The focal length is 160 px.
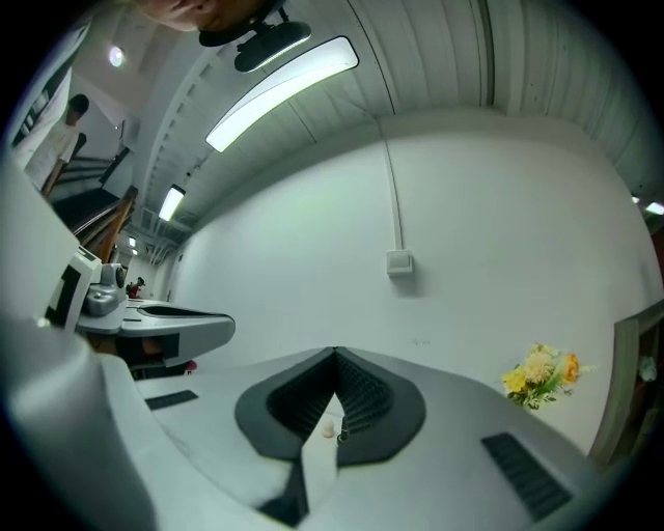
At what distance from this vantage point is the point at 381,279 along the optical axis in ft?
1.89

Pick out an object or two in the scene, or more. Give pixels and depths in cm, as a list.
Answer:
- small box (399, 262): 53.2 cm

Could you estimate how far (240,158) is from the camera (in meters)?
1.28

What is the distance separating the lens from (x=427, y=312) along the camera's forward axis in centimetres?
47.1

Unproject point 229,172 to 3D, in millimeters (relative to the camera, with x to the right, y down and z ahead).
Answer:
(-1197, -1070, 1427)

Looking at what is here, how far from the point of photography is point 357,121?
38.53 inches

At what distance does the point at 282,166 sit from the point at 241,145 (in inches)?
20.45

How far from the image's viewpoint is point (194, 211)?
78.51 inches

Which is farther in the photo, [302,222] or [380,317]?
[302,222]

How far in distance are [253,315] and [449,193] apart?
1144 mm

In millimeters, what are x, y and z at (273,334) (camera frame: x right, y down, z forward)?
(-301, 331, 700)

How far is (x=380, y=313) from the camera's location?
0.54 metres

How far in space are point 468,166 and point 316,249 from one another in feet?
2.81

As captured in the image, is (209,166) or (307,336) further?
(209,166)

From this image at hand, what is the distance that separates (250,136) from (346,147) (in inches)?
36.67

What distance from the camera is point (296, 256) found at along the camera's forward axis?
31.20 inches

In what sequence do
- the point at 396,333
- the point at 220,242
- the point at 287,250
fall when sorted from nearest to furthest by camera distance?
the point at 396,333, the point at 287,250, the point at 220,242

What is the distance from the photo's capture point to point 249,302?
0.84 m
